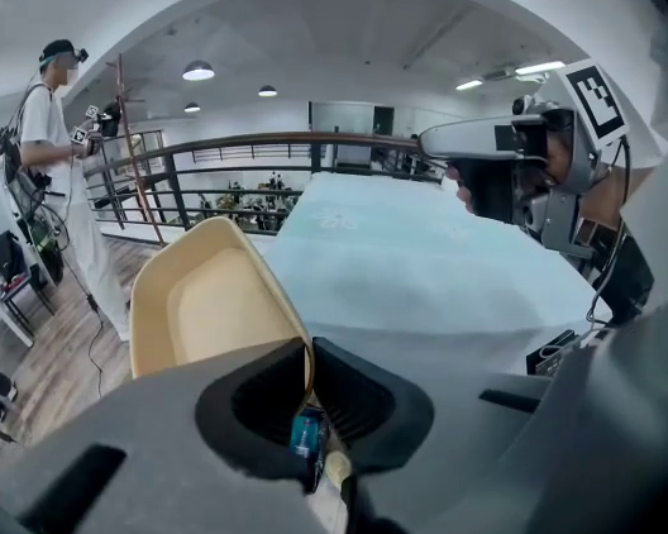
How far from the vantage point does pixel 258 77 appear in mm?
3650

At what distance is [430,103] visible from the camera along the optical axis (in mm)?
4619

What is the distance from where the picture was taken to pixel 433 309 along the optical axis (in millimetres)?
303

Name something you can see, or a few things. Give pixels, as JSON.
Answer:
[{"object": "dark railing", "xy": [232, 163]}]

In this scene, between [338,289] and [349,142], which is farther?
[349,142]

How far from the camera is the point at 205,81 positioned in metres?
3.226

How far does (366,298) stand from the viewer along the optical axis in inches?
12.38

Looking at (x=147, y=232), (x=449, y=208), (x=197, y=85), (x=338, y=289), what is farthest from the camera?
(x=197, y=85)

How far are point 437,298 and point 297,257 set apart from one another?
271 mm

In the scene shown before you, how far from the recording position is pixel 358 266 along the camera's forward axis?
1.232ft

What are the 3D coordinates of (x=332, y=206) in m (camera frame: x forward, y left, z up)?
(0.610, 0.004, 0.198)

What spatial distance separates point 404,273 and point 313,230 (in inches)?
9.44

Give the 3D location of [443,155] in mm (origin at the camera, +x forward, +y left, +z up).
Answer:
(124, -86, 82)

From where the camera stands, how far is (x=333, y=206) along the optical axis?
2.003ft

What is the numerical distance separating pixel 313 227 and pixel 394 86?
6871 mm

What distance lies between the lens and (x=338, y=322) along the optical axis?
274 millimetres

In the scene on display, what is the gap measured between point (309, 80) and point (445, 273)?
6728 millimetres

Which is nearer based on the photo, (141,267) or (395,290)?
(395,290)
